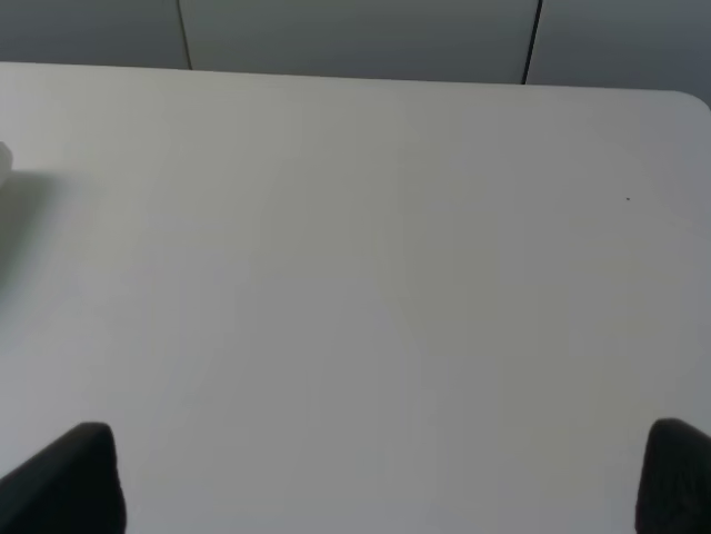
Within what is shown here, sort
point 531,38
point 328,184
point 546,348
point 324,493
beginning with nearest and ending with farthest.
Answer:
point 324,493, point 546,348, point 328,184, point 531,38

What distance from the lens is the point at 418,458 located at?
39.4 cm

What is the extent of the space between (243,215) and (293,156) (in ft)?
0.25

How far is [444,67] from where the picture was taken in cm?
72.6

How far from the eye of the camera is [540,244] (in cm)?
50.6

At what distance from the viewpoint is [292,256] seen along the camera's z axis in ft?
1.61

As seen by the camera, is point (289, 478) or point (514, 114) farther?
point (514, 114)

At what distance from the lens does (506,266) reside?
49.1 cm

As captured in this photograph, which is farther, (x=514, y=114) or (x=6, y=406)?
(x=514, y=114)

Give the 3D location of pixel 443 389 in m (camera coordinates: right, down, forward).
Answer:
(0.053, 0.076, 0.424)

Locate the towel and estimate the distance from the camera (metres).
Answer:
[3, 161], 0.498 metres

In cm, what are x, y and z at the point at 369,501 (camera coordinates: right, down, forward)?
(0.6, 12.9, 37.8)

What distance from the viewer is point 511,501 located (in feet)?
1.25

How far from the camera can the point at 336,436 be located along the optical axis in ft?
1.32

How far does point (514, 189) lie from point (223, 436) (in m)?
0.30

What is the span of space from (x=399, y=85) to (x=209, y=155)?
7.49 inches

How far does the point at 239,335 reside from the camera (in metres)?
0.45

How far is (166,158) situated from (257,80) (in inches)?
5.01
